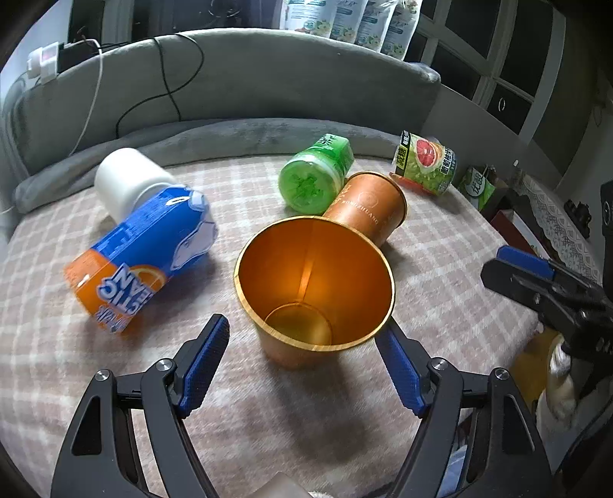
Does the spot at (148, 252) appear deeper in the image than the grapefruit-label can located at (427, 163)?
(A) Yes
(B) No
B
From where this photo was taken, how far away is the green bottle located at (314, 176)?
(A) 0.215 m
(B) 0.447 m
A
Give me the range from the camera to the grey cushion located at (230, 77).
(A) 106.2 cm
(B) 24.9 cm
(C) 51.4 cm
B
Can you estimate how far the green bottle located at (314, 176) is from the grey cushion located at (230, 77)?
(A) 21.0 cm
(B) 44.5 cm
A
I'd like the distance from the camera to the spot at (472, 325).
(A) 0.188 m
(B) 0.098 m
A
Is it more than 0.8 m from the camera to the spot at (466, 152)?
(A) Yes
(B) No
B
